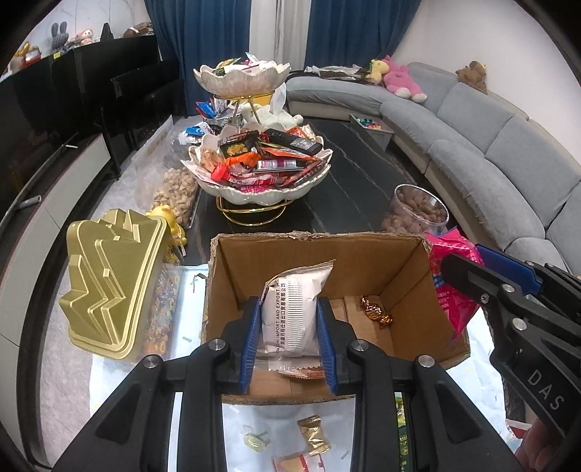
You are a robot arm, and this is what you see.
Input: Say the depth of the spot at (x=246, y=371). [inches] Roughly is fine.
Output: 3 in
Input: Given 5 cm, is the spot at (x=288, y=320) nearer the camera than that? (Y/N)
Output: N
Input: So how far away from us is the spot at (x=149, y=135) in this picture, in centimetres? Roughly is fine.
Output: 163 cm
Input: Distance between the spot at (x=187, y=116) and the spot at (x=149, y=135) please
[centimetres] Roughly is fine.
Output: 54 cm
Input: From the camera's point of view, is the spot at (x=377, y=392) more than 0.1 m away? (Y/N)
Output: N
